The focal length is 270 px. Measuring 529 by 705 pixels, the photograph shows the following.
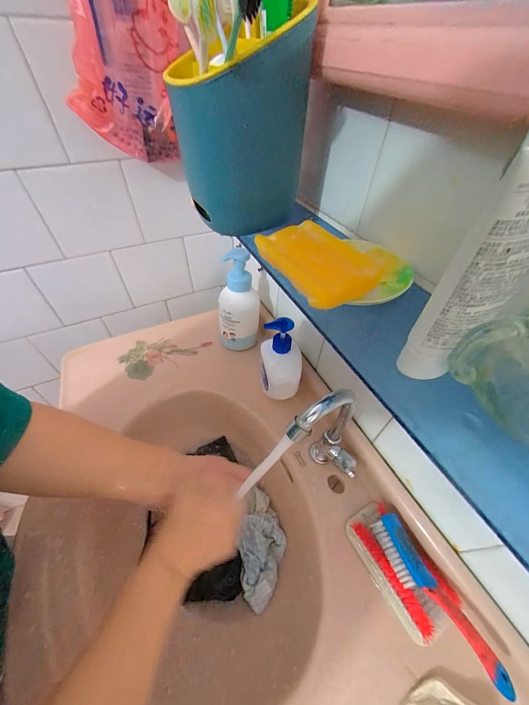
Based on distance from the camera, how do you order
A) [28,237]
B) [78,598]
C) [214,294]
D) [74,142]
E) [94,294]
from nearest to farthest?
[78,598] → [74,142] → [28,237] → [94,294] → [214,294]

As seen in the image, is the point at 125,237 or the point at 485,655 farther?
the point at 125,237

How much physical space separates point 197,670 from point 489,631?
324 millimetres

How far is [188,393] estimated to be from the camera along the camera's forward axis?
0.501 meters

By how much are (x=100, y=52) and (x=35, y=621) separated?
2.211 feet

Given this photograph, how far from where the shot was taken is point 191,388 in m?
0.508

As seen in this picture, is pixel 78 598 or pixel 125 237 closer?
pixel 78 598

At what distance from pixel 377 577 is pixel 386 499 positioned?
93mm

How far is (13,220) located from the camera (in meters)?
0.446

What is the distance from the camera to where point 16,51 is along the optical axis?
13.16 inches

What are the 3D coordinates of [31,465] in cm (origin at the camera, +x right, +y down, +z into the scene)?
(-24.6, 11.9, 28.4)

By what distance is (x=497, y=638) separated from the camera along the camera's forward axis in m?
0.282

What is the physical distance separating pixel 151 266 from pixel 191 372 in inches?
10.61

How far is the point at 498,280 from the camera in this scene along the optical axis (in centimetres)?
12.2

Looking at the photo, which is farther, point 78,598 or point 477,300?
point 78,598

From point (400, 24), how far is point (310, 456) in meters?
0.463

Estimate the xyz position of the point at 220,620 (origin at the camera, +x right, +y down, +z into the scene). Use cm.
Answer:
(-6.1, 37.0, 37.1)

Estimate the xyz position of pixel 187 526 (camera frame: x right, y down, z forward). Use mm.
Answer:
(-82, 187, 289)

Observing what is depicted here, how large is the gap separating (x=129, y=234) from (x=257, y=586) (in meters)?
0.640

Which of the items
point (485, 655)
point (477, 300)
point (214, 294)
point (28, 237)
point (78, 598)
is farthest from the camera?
point (214, 294)

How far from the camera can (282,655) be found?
0.313 meters

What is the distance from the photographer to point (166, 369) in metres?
0.530

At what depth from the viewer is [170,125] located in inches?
16.02
